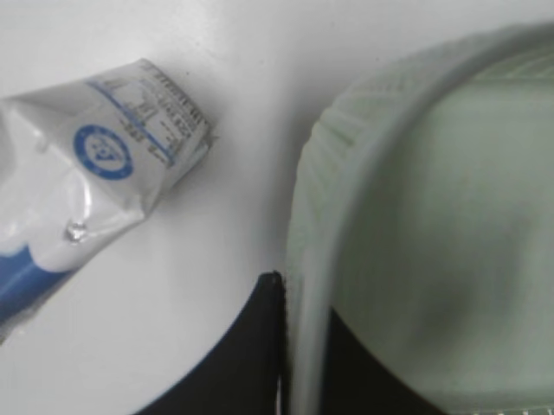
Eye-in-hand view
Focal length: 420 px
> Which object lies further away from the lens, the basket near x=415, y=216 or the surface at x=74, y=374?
The surface at x=74, y=374.
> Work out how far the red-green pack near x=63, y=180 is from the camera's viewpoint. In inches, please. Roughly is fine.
Not in view.
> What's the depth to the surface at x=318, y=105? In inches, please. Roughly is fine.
7 inches.
